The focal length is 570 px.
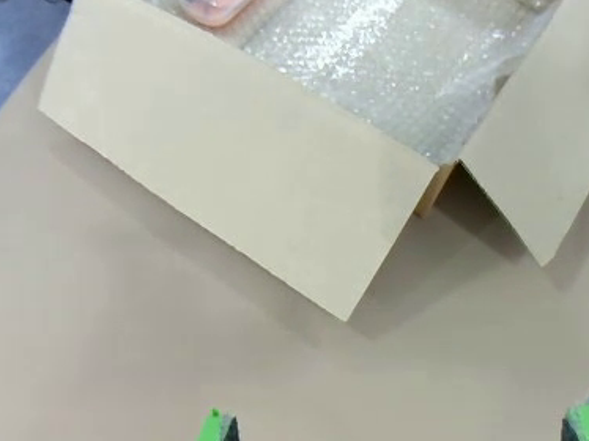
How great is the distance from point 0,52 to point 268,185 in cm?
173.7

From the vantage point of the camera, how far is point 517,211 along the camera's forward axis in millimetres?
372

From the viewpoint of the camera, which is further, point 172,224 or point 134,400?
point 172,224

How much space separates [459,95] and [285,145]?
18.2 centimetres

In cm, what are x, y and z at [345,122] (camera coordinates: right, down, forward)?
(3.3, -6.5, 37.4)

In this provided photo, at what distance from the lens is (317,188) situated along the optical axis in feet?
1.277

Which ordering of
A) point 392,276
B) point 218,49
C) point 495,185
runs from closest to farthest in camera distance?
point 495,185
point 218,49
point 392,276

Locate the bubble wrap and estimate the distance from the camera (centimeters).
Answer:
(377, 32), 50.4 centimeters

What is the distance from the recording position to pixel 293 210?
0.399m

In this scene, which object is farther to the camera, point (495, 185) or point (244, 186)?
point (244, 186)

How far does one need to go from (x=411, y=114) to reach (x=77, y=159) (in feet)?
0.973

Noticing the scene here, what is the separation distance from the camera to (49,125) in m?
0.506

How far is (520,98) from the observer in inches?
14.40

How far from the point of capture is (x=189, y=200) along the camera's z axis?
0.433 meters

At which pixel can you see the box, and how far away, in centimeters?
(237, 164), 41.0 centimeters

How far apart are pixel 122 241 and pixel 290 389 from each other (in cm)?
18.4

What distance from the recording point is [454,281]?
1.420ft

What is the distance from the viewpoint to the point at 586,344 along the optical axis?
407 mm

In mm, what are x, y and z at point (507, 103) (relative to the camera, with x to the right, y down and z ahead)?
(141, -81, 360)
